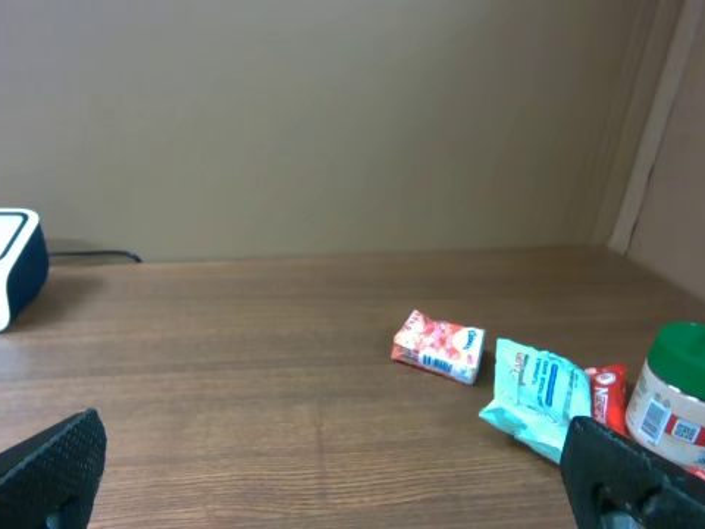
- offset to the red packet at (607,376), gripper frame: 234 mm to the right, 187 mm down and 260 mm forward
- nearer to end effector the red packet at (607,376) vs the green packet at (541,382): green packet
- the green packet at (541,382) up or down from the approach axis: down
